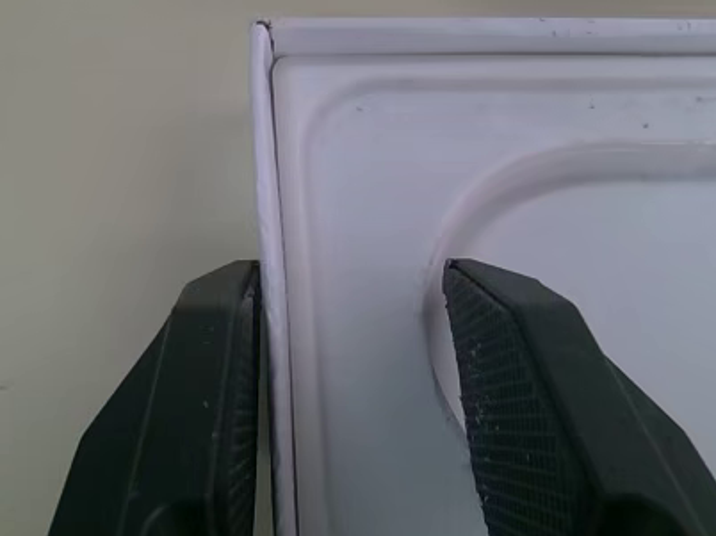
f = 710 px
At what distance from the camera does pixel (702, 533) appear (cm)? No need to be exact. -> 6 cm
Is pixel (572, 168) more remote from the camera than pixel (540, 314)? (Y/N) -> Y
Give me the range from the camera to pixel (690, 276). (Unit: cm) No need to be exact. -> 12 cm
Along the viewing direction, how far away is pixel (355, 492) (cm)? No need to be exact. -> 9 cm
